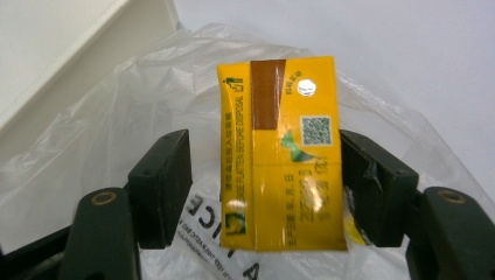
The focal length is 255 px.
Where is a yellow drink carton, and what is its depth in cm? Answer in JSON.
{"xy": [280, 117], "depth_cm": 8.1}
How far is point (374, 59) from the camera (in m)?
0.19
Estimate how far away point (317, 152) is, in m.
0.08
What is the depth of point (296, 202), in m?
0.08
